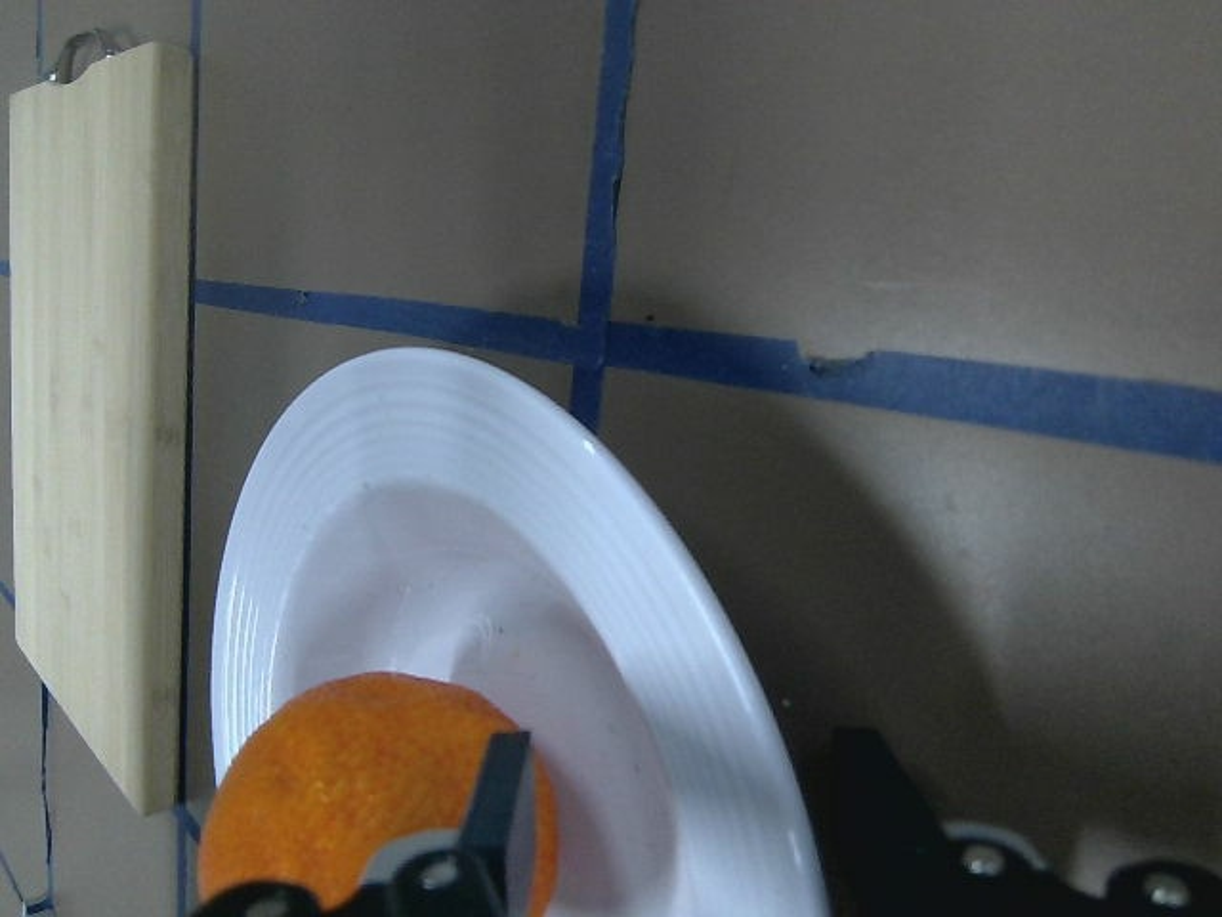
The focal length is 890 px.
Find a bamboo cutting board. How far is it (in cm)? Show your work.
Position in the image: (100, 144)
Edge pixels: (90, 745), (101, 61)
Apparent span = sqrt((101 - 90)**2 + (745 - 61)**2) = 684 px
Actual span ~ 32.7 cm
Distance = focal length * actual span / apparent span = 890 * 32.7 / 684 = 42.5 cm
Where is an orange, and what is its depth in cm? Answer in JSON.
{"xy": [371, 755], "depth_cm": 17.3}
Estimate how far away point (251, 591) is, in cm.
25.9
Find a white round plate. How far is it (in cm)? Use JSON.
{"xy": [434, 526], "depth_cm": 21.1}
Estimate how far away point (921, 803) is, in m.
0.128
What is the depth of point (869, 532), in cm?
15.5
